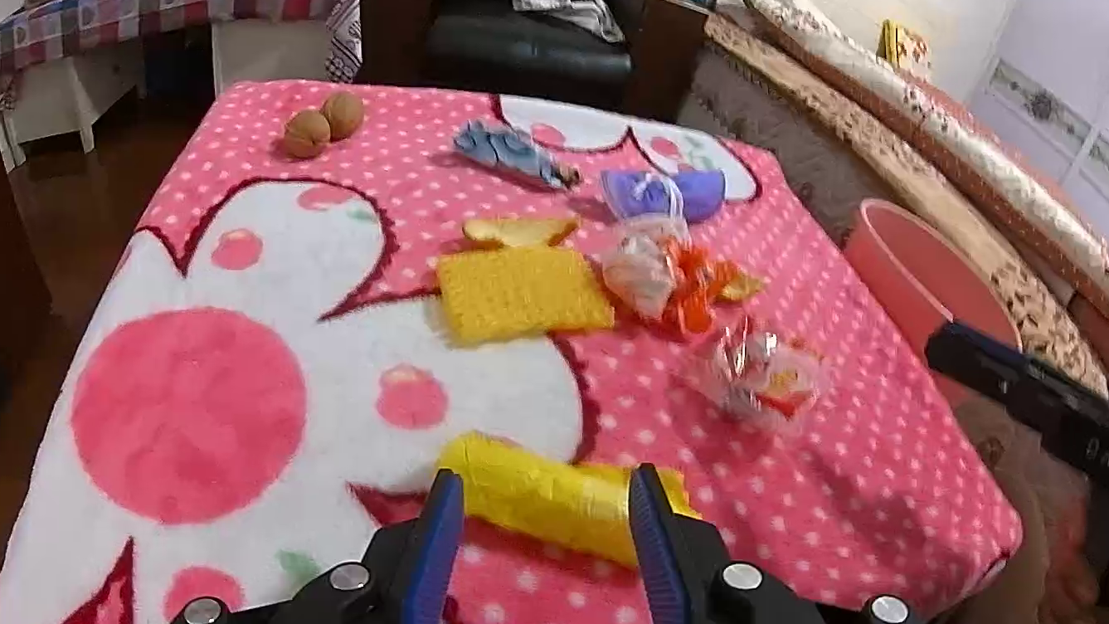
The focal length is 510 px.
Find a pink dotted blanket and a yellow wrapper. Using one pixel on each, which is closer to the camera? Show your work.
Pink dotted blanket: pixel (264, 392), depth: about 18.5 cm
Yellow wrapper: pixel (518, 489), depth: about 15.8 cm
Depths: 15.8 < 18.5
Closer: yellow wrapper
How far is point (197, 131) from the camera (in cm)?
28.1
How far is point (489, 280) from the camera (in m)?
0.245
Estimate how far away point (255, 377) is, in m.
0.188
